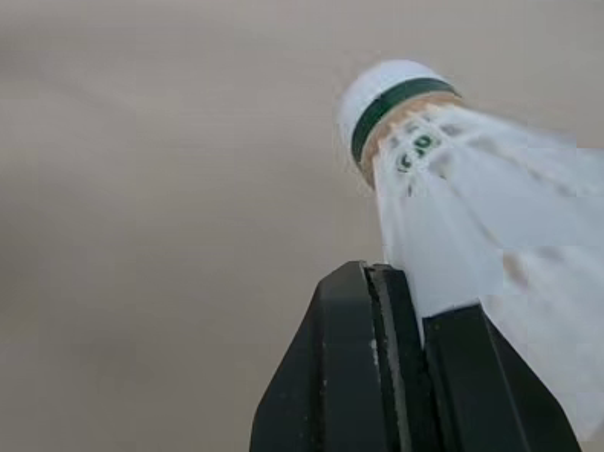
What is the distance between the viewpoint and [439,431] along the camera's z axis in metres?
0.060

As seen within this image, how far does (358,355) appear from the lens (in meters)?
0.065

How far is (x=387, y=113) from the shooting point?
0.112m

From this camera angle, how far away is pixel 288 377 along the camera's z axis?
6.8 cm

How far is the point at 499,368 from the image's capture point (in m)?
0.063

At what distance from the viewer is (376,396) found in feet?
0.199

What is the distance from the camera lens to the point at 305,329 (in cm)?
7.3

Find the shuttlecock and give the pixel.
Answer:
(499, 206)
